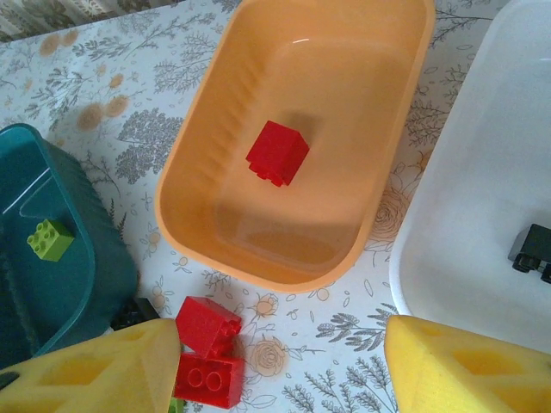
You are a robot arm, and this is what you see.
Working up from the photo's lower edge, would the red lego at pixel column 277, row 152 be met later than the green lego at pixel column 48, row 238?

yes

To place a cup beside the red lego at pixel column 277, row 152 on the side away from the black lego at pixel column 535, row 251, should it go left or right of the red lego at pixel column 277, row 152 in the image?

left

